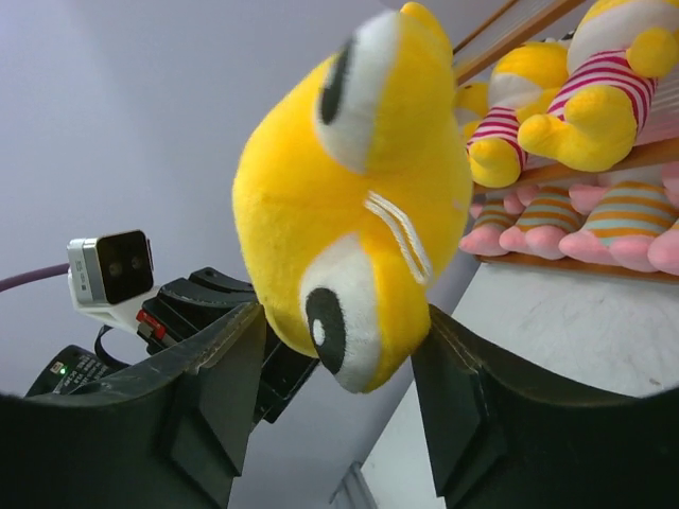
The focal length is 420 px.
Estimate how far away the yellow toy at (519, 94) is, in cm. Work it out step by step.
Real size ≈ 16.9 cm
Edges: (477, 182), (545, 41)
Size in the image = √((545 − 477)² + (182 − 41)²) = 157 px
Distance = focal length × real size / size in the image = 420 × 16.9 / 157 = 45.2 cm
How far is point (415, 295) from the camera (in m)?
0.102
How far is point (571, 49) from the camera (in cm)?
39.9
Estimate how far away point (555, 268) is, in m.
0.569
